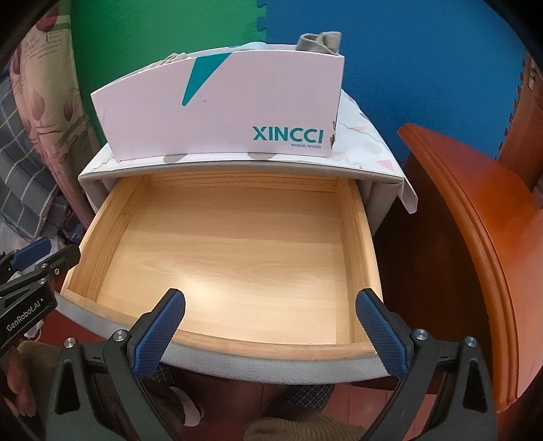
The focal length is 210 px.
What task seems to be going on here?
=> Possibly putting items from the box into the drawer
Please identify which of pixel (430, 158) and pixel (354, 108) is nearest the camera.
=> Pixel (430, 158)
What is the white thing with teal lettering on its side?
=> A box marked XINCCI
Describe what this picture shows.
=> A gripper with two black and blue fingers is held over an empty wooden drawer, with a white box on a cloth-covered surface behind it and a reddish-brown wooden armrest to the right.
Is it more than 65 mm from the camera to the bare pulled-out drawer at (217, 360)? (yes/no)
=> Yes
